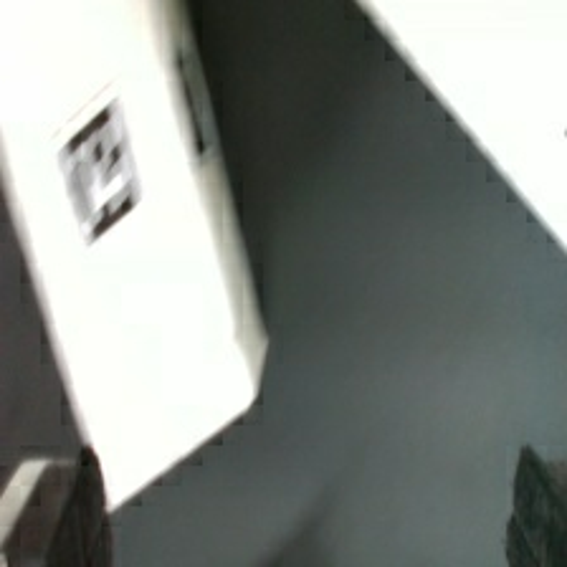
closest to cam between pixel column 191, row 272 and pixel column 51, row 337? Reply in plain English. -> It looks like pixel column 191, row 272 is nearer.
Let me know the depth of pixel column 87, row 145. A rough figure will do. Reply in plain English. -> The depth is 13 cm.
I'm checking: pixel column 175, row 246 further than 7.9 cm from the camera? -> yes
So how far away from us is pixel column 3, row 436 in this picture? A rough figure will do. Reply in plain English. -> 19 cm.
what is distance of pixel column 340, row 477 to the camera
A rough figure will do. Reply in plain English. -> Approximately 18 cm.
